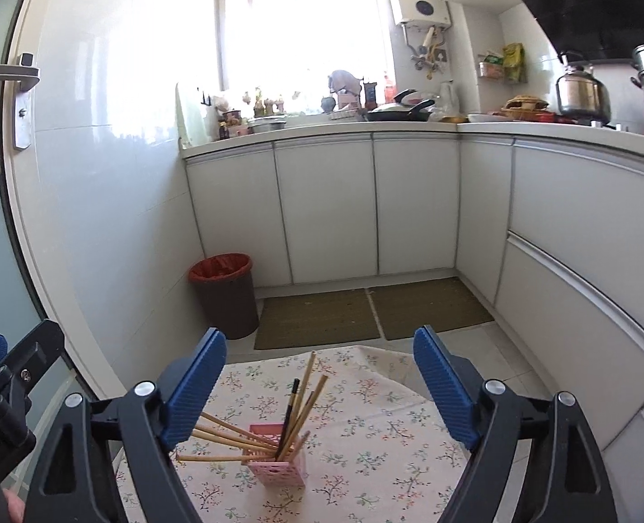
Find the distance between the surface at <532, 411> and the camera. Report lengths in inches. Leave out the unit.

2.2

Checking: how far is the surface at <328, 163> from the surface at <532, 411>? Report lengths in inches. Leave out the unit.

44.0

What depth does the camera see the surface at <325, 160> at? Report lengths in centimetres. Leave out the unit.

107.6

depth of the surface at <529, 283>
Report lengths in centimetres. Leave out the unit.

71.4

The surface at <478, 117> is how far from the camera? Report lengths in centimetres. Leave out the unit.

107.8

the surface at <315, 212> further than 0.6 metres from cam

yes

